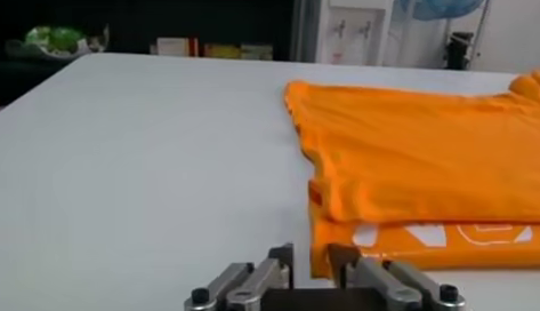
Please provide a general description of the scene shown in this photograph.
A piece of bright orange fabric with a white printed design lies partly folded on a pale, smooth tabletop. The jaws of a gripper are visible at the bottom edge of the view, close to the fabric. Beyond the table, the background includes a dark area with several indistinct items and a white object resembling a water dispenser.
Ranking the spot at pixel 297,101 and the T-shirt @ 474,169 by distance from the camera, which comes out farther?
The spot at pixel 297,101
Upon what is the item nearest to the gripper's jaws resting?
On a pale tabletop.
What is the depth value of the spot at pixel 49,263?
22.0 centimetres
